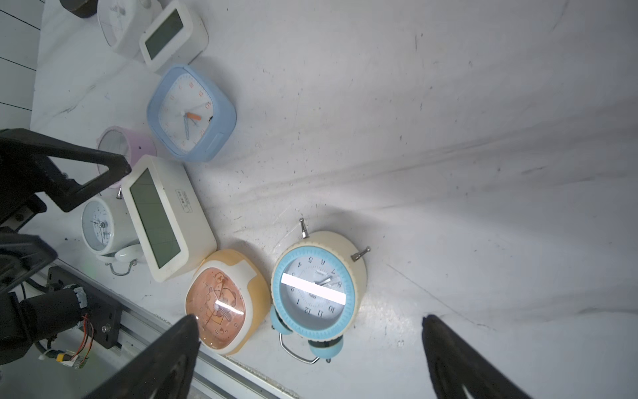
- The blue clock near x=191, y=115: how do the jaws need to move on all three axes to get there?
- Left 14.7 cm, up 5.2 cm, forward 21.9 cm.
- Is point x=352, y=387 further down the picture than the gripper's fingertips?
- Yes.
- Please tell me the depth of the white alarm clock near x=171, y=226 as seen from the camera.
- 26.0 cm.
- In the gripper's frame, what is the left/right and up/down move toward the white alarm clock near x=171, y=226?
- Left 16.4 cm, down 5.5 cm.
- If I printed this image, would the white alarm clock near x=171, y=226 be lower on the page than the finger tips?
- No.
